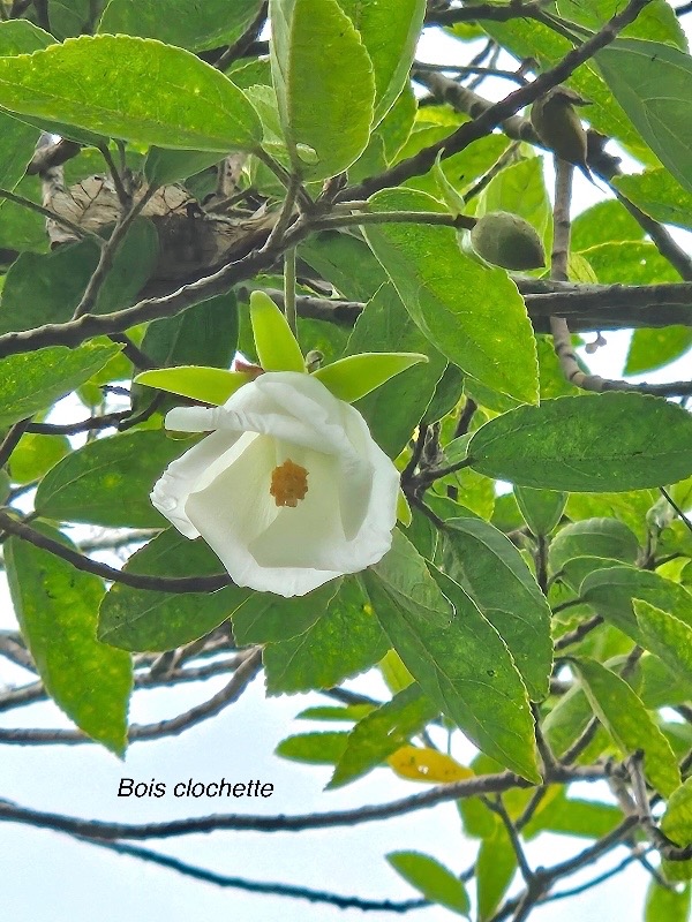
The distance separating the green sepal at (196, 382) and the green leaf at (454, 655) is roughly 3.2 inches.
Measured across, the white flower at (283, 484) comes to 1.9 inches.
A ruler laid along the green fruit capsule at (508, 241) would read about 0.6 inches.
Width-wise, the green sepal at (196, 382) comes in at 0.3 inches.
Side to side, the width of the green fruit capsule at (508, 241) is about 0.4 inches.
